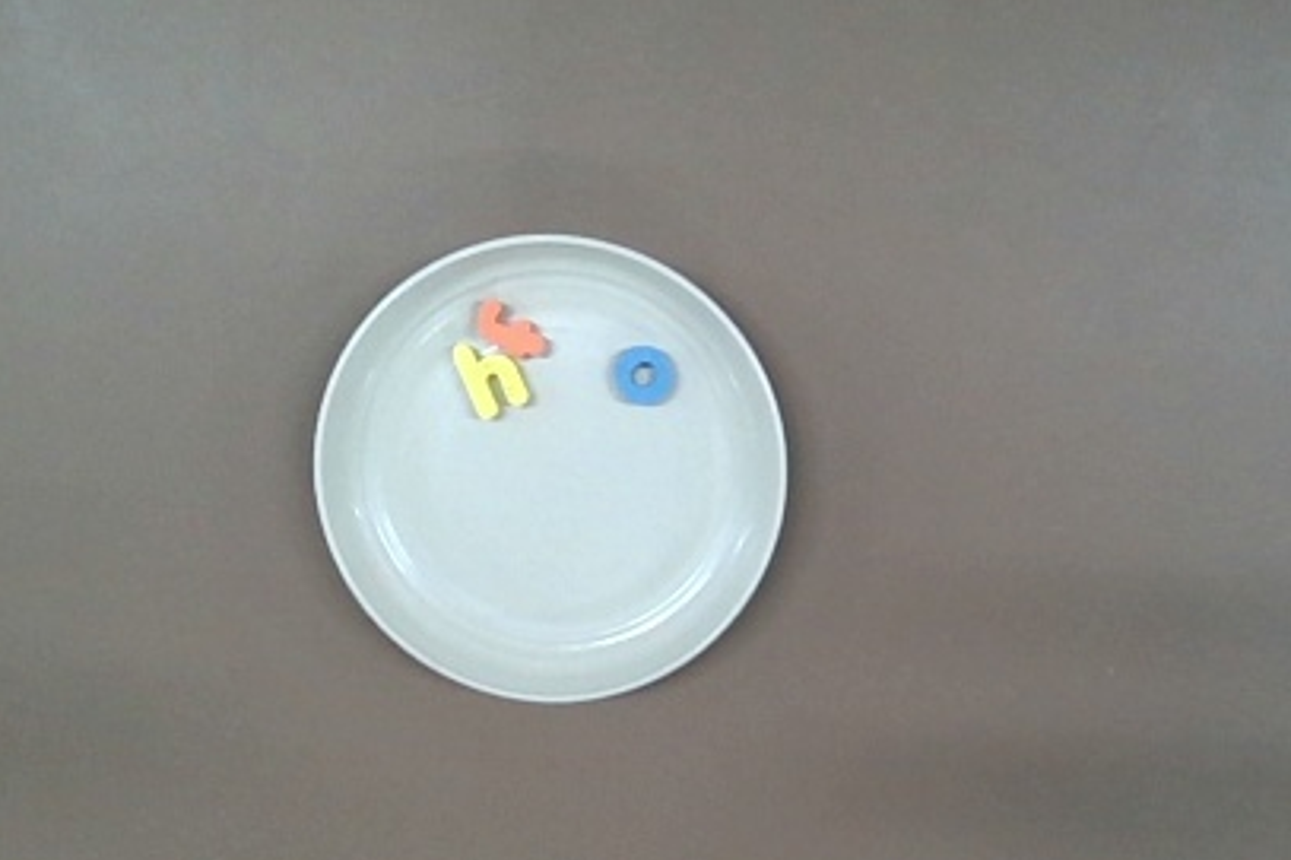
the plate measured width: 198 millimetres.
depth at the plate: 535 millimetres.
